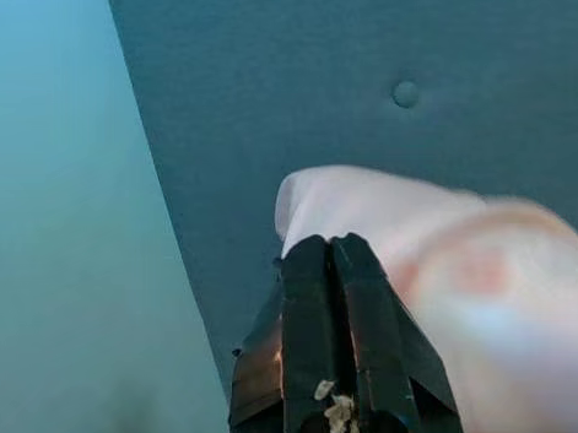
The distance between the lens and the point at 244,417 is 67 mm.
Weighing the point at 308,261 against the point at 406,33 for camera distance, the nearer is the point at 308,261.
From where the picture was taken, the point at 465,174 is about 441 mm away.
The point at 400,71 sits 402 mm from the camera.
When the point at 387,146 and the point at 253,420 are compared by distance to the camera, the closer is the point at 253,420.
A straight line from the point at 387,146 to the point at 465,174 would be 77 mm long.
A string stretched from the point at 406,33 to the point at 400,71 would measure 30 mm.
